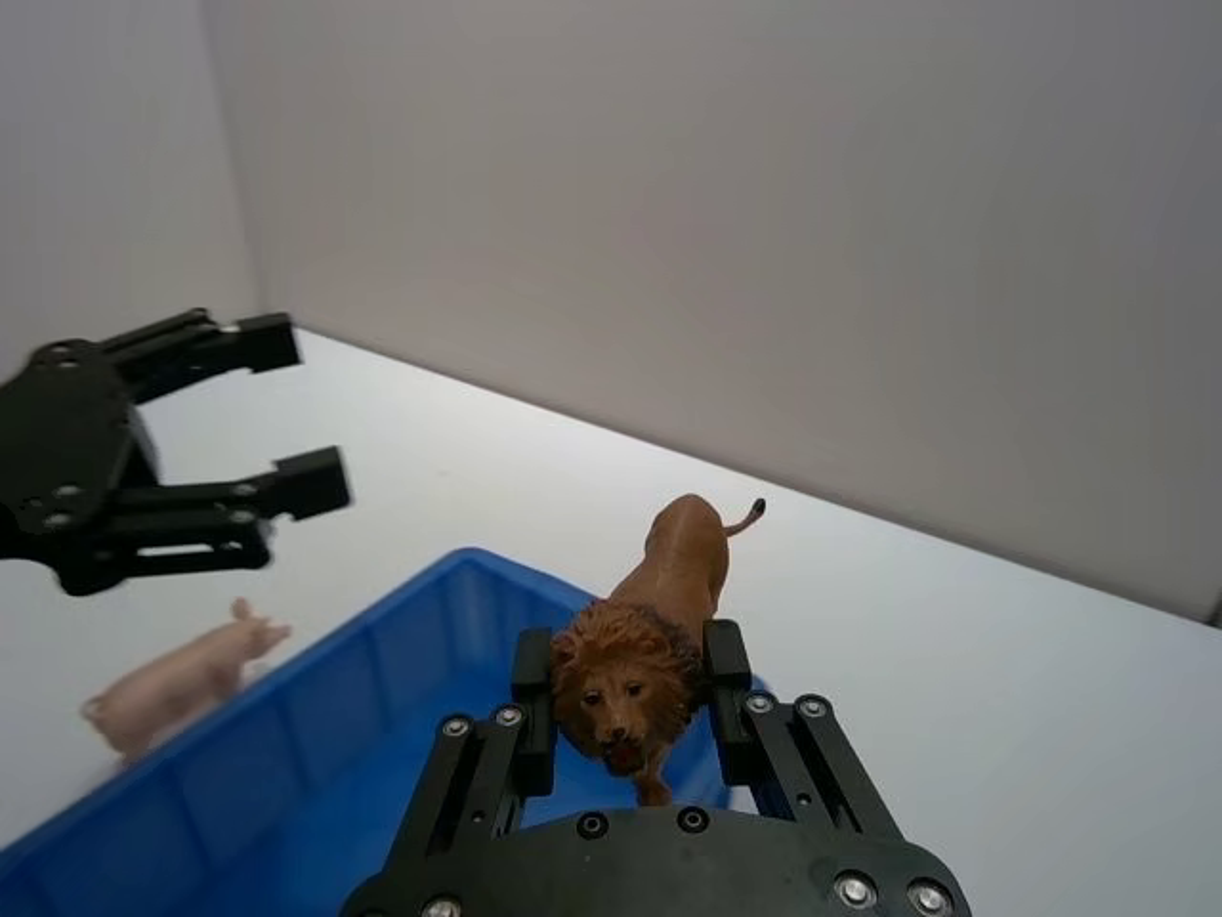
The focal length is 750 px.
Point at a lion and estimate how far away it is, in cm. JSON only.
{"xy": [650, 631], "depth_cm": 15.4}
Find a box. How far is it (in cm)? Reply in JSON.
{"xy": [361, 707], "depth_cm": 34.8}
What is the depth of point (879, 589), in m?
0.474
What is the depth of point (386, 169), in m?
0.705
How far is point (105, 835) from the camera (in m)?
0.260
